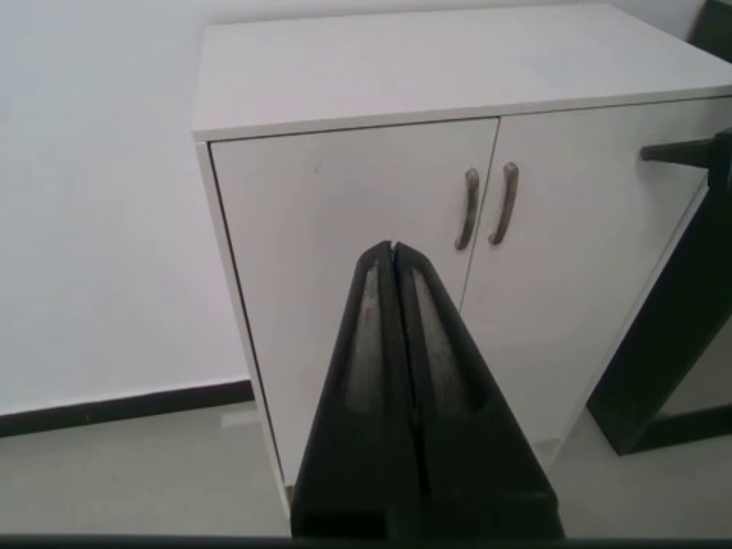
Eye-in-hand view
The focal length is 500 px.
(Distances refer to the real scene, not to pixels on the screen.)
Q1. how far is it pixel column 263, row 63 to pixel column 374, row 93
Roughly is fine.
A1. roughly 15 centimeters

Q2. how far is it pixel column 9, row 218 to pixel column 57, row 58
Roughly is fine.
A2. roughly 28 centimeters

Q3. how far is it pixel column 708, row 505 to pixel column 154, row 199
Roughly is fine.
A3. roughly 126 centimeters

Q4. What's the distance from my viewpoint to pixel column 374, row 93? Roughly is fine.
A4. roughly 48 centimeters

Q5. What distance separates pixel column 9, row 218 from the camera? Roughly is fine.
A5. roughly 78 centimeters

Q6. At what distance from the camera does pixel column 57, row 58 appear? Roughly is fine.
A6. roughly 65 centimeters

